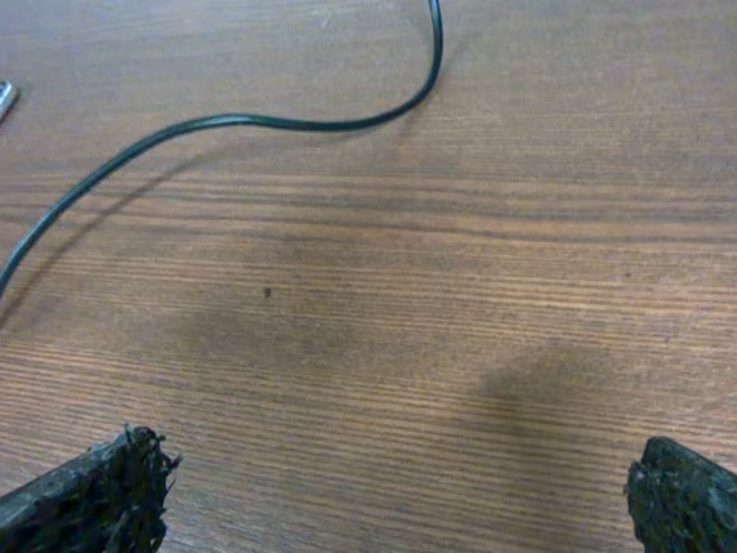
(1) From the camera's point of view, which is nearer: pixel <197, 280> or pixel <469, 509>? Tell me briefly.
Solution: pixel <469, 509>
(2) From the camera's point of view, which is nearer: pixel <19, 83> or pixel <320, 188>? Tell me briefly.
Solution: pixel <320, 188>
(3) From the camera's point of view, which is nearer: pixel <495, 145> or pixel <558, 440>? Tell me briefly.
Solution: pixel <558, 440>
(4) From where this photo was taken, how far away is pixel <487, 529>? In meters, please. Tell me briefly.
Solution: About 0.135 m from the camera.
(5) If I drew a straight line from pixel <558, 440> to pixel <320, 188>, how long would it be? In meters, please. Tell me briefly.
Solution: It's about 0.143 m.
